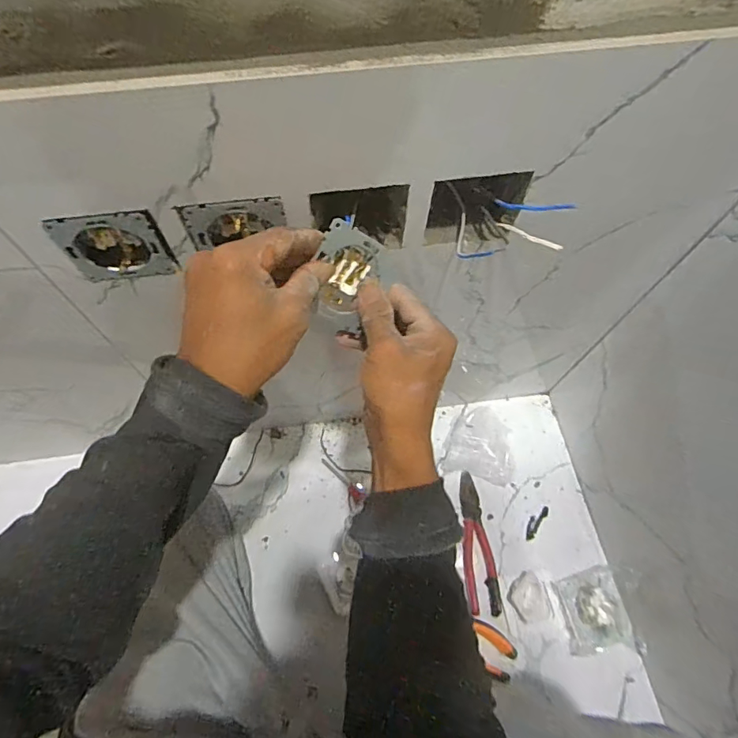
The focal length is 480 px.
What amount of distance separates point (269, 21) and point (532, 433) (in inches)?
28.15

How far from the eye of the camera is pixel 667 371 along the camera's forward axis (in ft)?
1.803

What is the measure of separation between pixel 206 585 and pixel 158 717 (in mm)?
122

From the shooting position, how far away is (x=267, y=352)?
0.297 meters

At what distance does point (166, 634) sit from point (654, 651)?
2.005 ft

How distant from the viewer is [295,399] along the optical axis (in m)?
0.790

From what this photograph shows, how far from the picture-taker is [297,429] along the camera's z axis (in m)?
0.791

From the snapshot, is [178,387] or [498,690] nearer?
[178,387]

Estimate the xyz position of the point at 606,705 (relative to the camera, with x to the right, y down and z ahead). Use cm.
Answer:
(30.6, 43.6, 65.3)

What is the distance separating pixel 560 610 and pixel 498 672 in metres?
0.120

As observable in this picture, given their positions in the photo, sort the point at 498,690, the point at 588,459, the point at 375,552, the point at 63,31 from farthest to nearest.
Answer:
the point at 588,459 > the point at 498,690 > the point at 375,552 > the point at 63,31

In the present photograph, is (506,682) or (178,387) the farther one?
(506,682)

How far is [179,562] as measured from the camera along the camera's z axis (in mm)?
537

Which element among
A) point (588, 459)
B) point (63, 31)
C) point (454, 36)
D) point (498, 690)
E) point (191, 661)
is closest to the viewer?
point (63, 31)

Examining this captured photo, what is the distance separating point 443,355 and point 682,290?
30.8 cm

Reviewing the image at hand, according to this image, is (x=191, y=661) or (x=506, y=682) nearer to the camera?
(x=191, y=661)

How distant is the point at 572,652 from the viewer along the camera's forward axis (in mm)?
674

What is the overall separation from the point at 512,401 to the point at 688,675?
1.356ft

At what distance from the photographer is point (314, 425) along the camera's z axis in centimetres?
79.5

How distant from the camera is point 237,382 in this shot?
291 millimetres

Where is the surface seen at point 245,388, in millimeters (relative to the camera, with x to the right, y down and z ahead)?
(-77, 12, 295)

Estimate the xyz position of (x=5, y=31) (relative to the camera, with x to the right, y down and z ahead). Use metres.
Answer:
(-0.182, -0.169, 0.228)

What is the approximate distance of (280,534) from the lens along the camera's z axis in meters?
0.733
